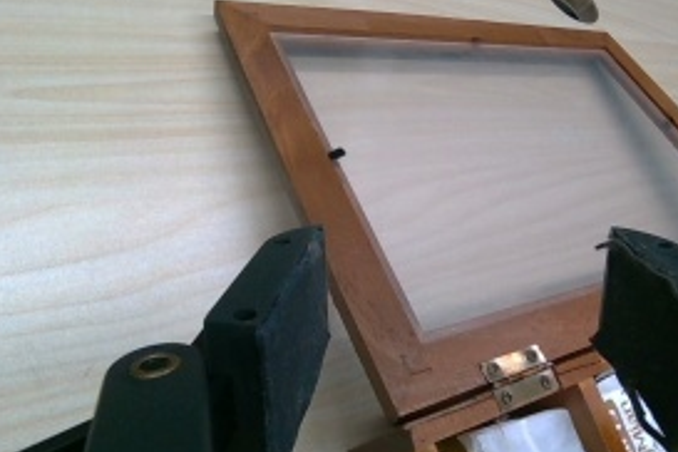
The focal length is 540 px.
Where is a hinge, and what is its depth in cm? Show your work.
Location: (520, 371)
Edge pixels: (510, 354), (529, 400)
Span in pixels = √((529 − 510)² + (400 − 354)²) = 50 px
Real span ≈ 1.5 cm
Distance = focal length × real span / span in pixels = 540 × 1.5 / 50 = 16.2 cm
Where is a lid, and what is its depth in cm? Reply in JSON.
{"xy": [483, 140], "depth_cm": 28.4}
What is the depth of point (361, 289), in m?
0.17
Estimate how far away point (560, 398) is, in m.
0.18
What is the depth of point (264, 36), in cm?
22.7
